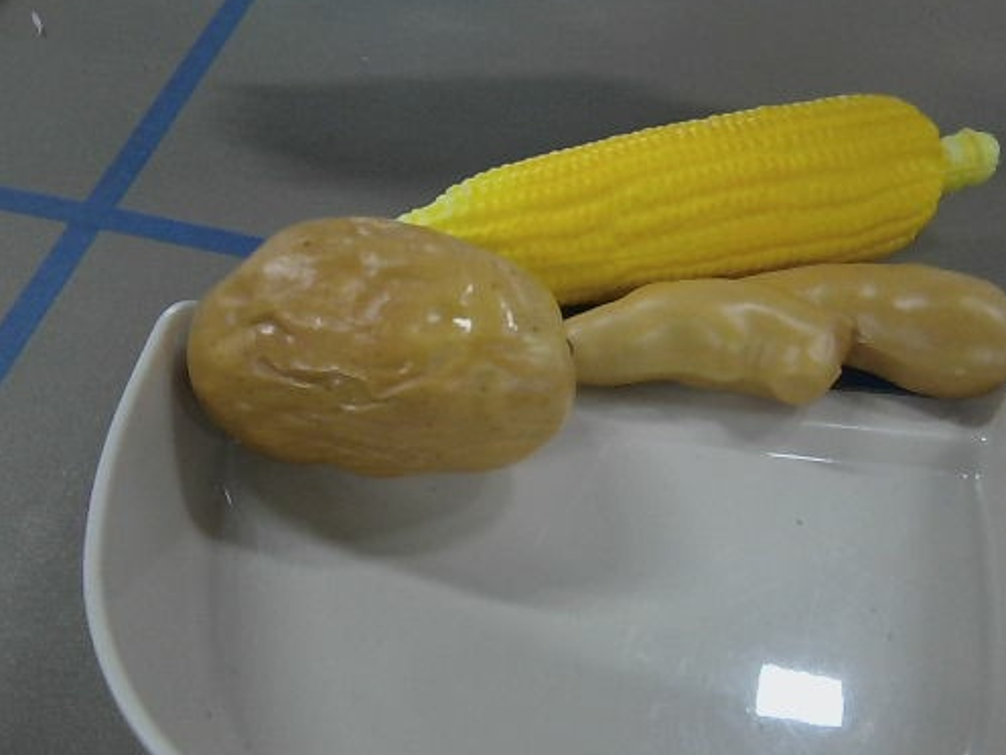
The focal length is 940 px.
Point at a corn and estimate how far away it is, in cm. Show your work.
Pixel: (834, 179)
Edge pixels: (689, 122), (712, 275)
Span in the image = sqrt((712 - 689)^2 + (275 - 122)^2) = 155 px
Real span: about 4.6 cm
Distance = focal length * real span / span in the image = 940 * 4.6 / 155 = 27.9 cm
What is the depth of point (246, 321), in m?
0.211
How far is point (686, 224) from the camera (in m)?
0.267
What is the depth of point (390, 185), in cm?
31.4
